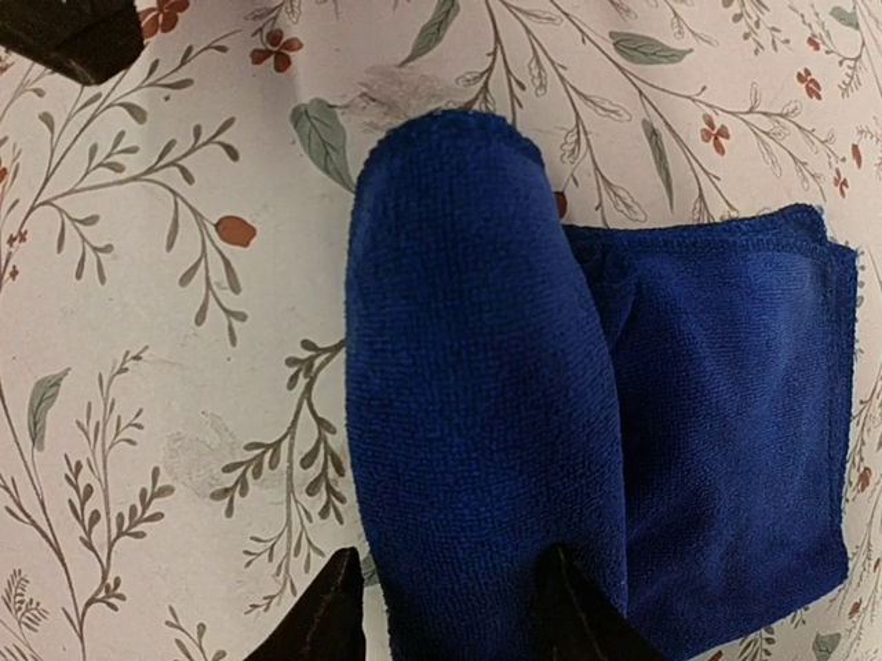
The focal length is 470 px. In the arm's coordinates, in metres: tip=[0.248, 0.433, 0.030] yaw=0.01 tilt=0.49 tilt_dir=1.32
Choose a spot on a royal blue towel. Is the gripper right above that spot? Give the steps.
Royal blue towel: at (510, 333)
Going straight down, the gripper lands at: (449, 566)
Offset right in the picture ~ 0.006 m
Offset up in the picture ~ 0.050 m
Picture right, in the arm's axes = (cos(yaw), sin(yaw)) = (cos(0.01), sin(0.01)) = (1.000, 0.010)
Picture up, in the arm's axes = (-sin(yaw), cos(yaw)) = (-0.010, 1.000)
Move = offset right * picture right + offset up * picture up = 0.006 * (1.000, 0.010) + 0.050 * (-0.010, 1.000) = (0.005, 0.050) m
New position = tip + move = (0.248, 0.433) + (0.005, 0.050) = (0.253, 0.483) m
Length of the move = sqrt(0.005**2 + 0.050**2) = 0.050 m
Lined up (within 0.02 m)? 0.050 >= 0.02, so no
